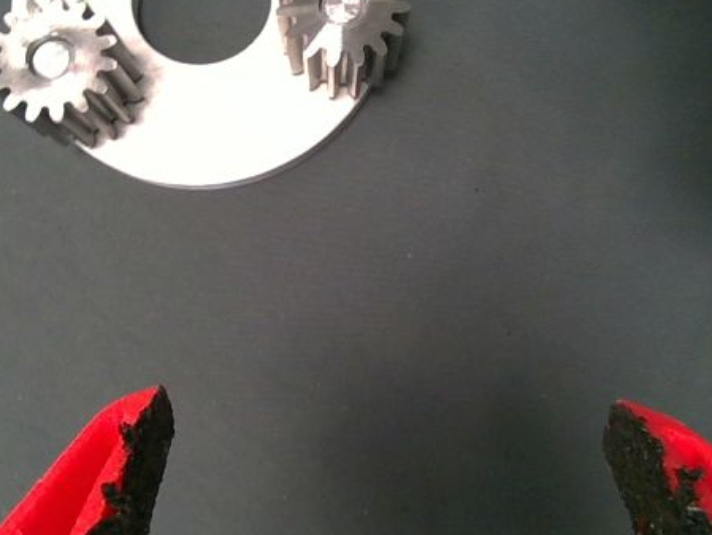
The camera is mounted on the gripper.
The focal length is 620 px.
disc pixel = (213, 132)
the carrier pin at (49, 57) camera distance = 18.7 centimetres.
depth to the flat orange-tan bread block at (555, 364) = Flat orange-tan bread block not found.
